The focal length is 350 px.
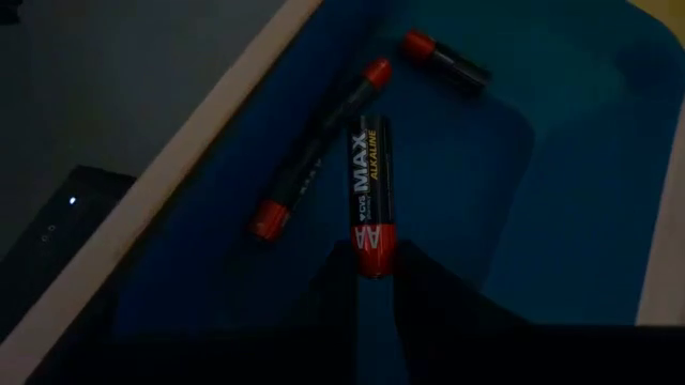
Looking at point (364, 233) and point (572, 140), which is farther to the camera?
point (572, 140)

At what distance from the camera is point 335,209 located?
15.0cm

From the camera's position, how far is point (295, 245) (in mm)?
144

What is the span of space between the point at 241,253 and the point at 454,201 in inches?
3.83

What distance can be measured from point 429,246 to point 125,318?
0.386ft

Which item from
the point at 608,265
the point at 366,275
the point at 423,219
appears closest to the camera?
the point at 366,275

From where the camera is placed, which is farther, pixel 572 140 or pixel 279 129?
pixel 572 140

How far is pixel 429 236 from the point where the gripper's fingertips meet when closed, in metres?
0.05

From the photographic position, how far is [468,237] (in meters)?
0.16

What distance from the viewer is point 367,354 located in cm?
13.9

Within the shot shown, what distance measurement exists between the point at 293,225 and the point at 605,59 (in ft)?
0.49

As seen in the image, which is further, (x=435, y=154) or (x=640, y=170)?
(x=435, y=154)

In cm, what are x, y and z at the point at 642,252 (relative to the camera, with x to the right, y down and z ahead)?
(9.3, 1.8, 10.7)

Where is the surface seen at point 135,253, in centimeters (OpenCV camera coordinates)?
(-7.2, 2.0, 11.8)

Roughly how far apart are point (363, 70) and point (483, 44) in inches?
2.53

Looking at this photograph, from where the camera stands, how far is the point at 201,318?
0.428 ft

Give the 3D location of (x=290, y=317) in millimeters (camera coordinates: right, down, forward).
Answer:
(-10, 22, 63)

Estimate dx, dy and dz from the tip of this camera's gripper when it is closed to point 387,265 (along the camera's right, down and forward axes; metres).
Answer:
(0.002, 0.000, -0.016)

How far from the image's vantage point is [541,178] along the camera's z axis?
6.61 inches

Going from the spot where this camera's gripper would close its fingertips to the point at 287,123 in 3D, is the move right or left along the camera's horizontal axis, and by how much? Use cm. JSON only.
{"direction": "left", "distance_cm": 3.2}

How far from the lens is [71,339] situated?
109mm

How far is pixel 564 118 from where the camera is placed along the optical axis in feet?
0.56

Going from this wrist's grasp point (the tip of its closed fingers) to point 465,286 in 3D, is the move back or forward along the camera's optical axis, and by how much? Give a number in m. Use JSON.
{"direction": "back", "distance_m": 0.035}

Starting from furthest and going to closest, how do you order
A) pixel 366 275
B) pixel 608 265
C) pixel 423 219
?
pixel 423 219, pixel 608 265, pixel 366 275

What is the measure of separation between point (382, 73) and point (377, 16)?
0.094 feet

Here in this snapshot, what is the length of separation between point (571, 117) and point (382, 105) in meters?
0.09

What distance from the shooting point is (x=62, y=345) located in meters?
0.11
